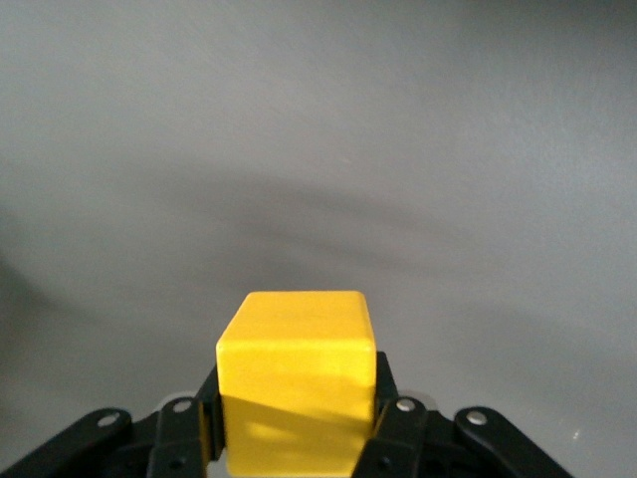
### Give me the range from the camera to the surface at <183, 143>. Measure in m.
0.347

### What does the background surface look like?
Smooth, plain grey surface

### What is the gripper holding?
A yellow block

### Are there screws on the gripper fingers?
Yes, there are screws on the gripper fingers.

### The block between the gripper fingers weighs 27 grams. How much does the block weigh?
The block weighs 27 grams.

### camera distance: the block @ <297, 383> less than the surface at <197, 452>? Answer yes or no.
no

